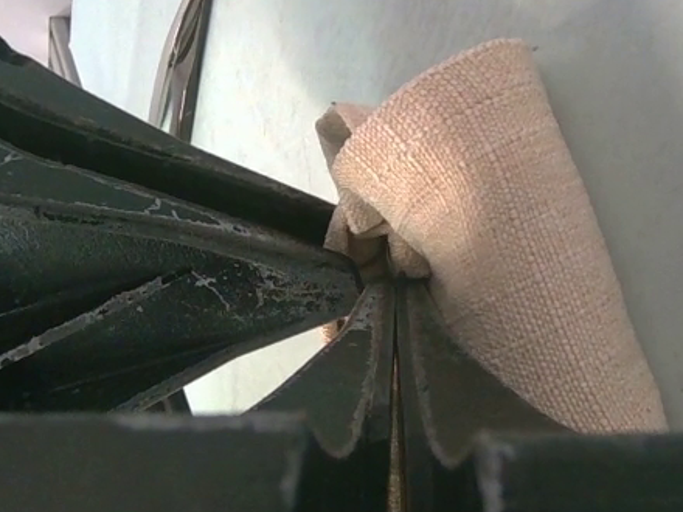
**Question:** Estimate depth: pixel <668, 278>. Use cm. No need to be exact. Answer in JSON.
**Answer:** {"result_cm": 10}

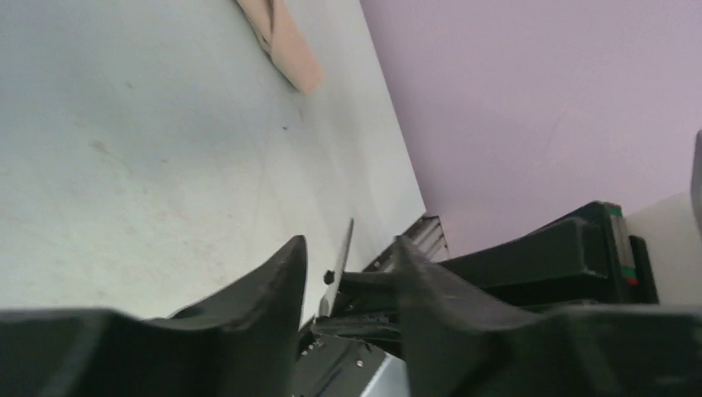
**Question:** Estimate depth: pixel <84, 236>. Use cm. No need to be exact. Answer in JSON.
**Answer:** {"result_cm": 29}

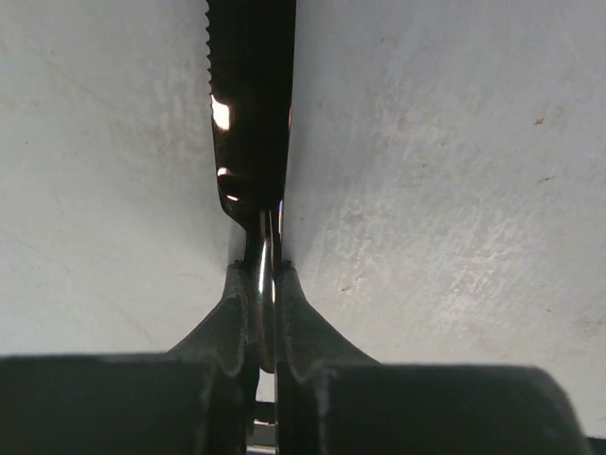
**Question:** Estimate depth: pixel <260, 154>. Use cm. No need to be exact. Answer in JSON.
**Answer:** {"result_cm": 11}

